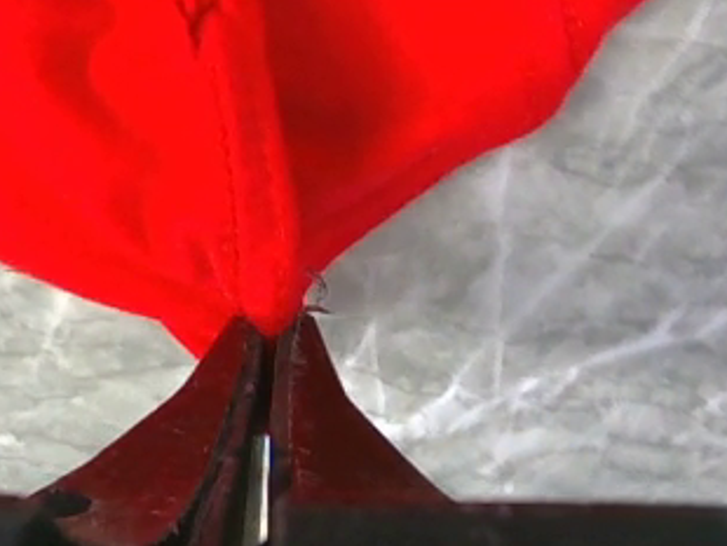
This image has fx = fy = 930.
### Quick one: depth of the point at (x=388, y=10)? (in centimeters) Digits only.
14.4

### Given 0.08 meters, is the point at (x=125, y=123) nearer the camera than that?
no

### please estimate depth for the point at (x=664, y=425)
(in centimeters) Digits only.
18.8

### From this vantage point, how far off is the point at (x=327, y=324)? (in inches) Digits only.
7.0

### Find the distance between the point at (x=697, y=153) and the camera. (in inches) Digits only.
6.1

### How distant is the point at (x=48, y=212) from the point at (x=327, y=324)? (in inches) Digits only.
2.2

